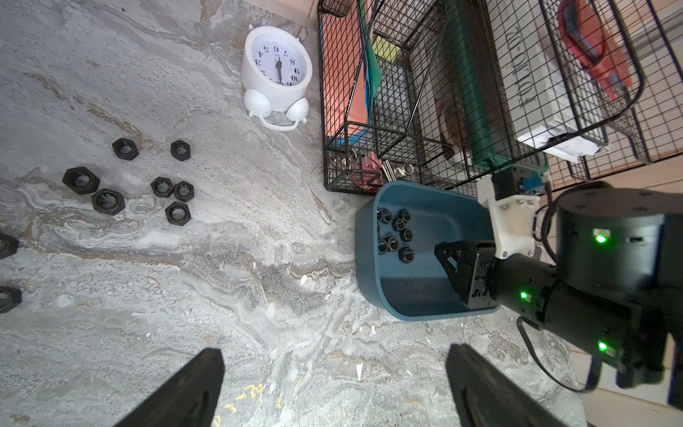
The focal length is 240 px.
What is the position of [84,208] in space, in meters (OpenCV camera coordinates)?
(-0.233, -0.009, 0.222)

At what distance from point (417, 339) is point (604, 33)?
0.402 metres

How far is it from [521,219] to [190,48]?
42.7cm

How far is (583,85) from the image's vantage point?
265 millimetres

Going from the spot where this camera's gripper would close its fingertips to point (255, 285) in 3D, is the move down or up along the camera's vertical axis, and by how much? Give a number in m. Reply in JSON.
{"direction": "down", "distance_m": 0.021}

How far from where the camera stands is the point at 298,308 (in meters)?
0.286

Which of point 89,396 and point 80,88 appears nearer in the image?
point 89,396

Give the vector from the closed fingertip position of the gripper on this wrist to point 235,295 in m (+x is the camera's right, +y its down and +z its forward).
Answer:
(-0.109, 0.028, 0.165)

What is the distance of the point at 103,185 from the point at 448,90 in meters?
0.462

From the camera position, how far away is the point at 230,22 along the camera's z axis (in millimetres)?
323

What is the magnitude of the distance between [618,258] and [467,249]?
131 mm

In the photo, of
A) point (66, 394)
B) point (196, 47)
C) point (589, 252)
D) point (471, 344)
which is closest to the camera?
point (589, 252)

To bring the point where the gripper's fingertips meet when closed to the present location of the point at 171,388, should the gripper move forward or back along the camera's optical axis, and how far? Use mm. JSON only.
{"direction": "back", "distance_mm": 23}

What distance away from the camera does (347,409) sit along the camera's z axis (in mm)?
286

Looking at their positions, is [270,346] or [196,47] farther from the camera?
[196,47]

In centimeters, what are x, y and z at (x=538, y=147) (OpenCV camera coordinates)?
(24.5, -8.1, 28.9)

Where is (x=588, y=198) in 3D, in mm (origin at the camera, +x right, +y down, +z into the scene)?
(186, -14, 175)

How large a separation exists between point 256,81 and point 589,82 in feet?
1.267

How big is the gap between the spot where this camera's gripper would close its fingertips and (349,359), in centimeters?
23.5

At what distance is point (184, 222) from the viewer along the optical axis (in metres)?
0.248

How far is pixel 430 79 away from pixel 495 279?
0.327 metres

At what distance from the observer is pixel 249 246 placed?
0.277 metres

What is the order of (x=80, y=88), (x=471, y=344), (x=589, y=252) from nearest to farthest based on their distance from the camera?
1. (x=589, y=252)
2. (x=80, y=88)
3. (x=471, y=344)

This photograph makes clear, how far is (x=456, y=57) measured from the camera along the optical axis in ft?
1.218

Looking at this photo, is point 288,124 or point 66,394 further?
point 288,124

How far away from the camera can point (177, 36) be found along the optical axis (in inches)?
11.40

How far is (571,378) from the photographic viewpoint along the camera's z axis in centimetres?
49.3
